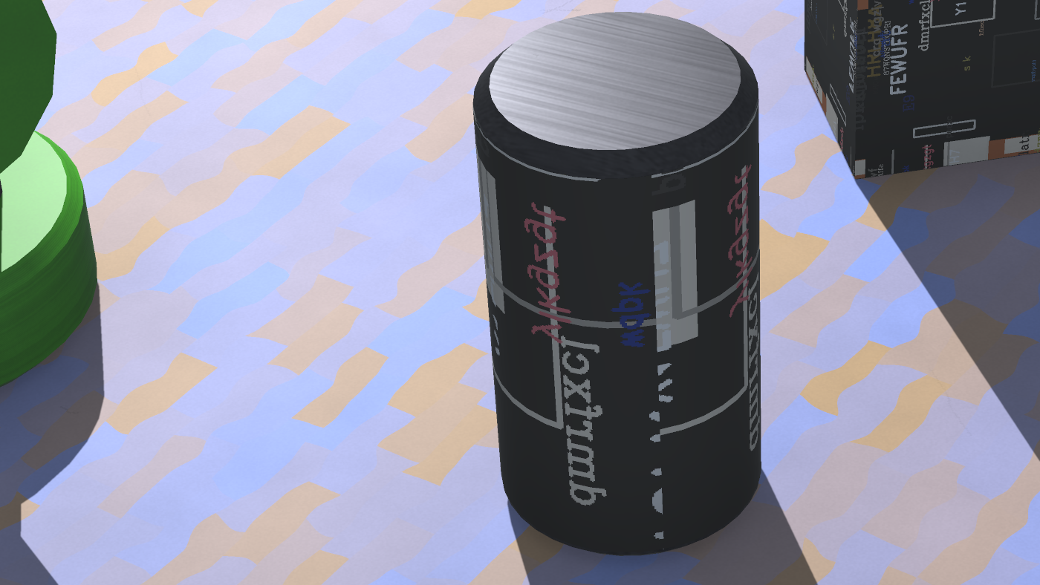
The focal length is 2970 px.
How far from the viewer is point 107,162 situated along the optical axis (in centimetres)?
88.4

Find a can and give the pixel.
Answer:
[623, 279]

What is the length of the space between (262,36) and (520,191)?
281 mm

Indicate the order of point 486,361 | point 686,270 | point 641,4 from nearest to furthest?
point 686,270, point 486,361, point 641,4

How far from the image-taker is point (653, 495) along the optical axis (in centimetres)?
71.7

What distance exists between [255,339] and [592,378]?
147 mm

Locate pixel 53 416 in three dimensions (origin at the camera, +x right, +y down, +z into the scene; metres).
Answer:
(-0.124, 0.033, 0.790)

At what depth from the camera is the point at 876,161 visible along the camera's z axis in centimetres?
85.2

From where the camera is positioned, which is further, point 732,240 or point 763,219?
point 763,219

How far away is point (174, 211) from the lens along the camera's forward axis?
33.94 inches

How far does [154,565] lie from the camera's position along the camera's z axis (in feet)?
2.429

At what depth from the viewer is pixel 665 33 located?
2.287ft

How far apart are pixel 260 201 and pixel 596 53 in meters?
0.198

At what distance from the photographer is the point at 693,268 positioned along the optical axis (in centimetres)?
68.0

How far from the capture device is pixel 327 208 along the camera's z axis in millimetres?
859

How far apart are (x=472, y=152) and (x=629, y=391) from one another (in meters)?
0.196

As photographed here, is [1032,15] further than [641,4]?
No

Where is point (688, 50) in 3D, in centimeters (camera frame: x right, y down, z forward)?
(3.9, -5.7, 69.1)
